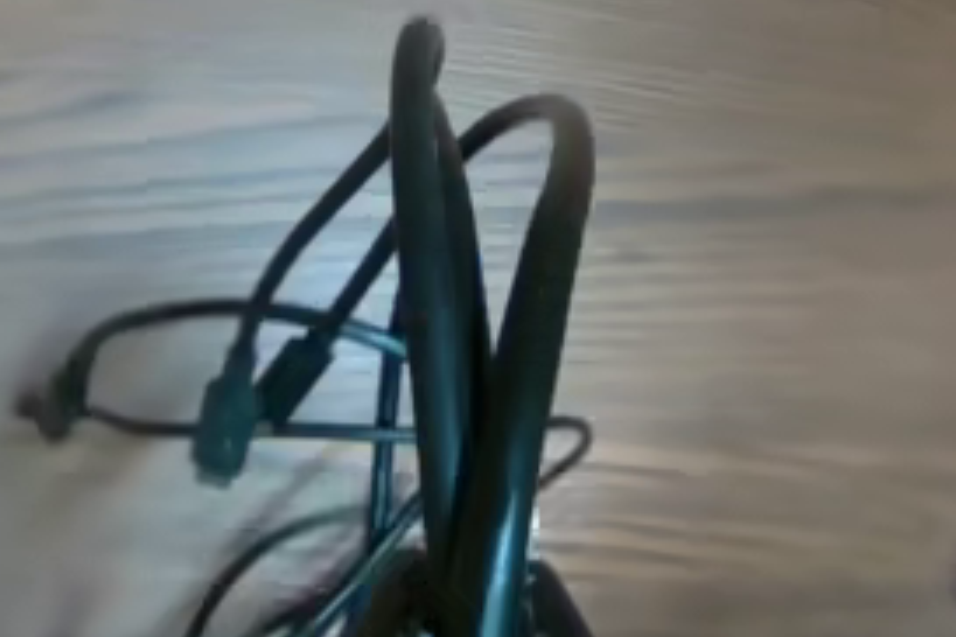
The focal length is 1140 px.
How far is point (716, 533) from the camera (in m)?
0.450
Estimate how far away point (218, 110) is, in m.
0.422
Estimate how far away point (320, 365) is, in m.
0.415
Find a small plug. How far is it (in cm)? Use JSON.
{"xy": [229, 397], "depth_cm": 40.3}
